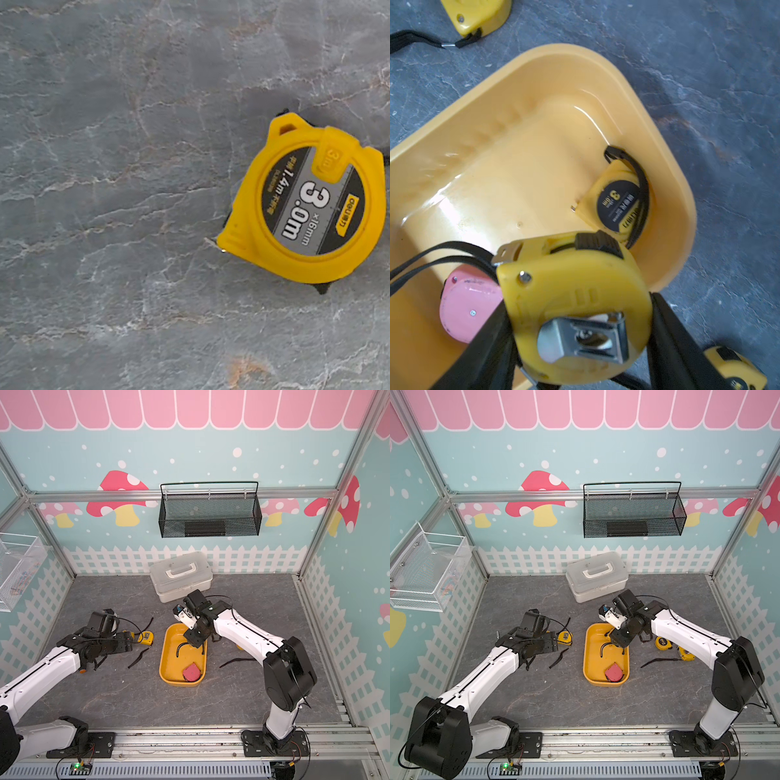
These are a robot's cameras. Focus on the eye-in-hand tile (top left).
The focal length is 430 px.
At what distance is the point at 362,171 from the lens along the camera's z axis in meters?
0.157

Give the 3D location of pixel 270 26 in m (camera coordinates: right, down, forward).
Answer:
(0.037, -0.076, 0.210)

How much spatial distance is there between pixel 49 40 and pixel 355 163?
0.149m

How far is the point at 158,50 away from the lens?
0.220m

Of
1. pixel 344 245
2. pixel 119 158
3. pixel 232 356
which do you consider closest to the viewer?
pixel 344 245

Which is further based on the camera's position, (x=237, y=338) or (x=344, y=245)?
(x=237, y=338)

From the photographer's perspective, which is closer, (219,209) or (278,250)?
(278,250)

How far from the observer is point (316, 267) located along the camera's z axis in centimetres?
15.7

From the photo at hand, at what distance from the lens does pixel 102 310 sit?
20.6 cm

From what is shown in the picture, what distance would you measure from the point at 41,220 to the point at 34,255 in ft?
0.046

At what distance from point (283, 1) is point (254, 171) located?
9.0 cm

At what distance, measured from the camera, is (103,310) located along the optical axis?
0.677 ft

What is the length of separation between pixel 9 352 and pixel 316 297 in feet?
0.421

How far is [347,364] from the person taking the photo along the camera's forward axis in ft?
0.581

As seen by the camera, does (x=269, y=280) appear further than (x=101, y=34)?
No

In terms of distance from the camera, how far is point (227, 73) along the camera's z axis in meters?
0.211

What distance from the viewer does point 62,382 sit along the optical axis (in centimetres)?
20.5

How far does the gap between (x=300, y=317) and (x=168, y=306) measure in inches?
2.27

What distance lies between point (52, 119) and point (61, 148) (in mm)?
13

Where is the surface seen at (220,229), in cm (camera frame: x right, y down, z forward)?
(1.2, 1.5, 20.0)

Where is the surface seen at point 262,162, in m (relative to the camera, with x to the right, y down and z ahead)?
(0.027, -0.012, 0.171)

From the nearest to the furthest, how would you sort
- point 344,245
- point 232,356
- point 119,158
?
point 344,245, point 232,356, point 119,158

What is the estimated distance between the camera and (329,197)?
0.159 metres
